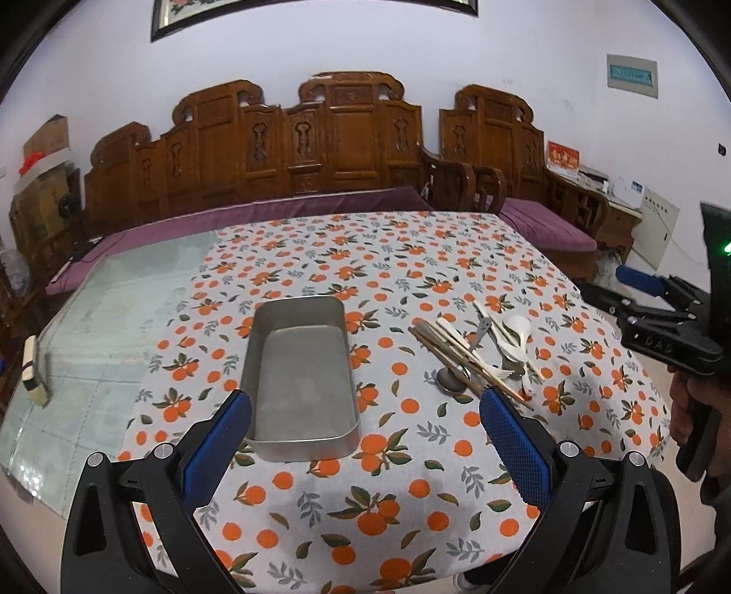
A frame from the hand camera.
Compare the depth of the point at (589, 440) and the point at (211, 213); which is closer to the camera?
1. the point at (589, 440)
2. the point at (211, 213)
1. the point at (589, 440)
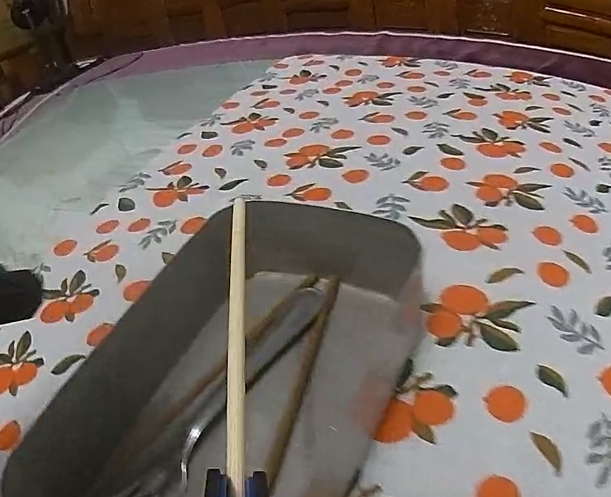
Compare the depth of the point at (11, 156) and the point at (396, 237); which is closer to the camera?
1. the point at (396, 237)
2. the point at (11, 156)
1. the point at (396, 237)
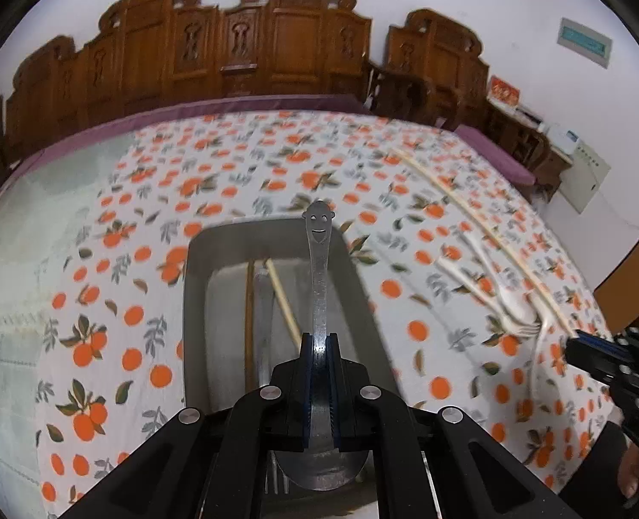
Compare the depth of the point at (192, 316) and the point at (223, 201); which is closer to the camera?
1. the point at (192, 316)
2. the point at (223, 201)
1. the point at (192, 316)
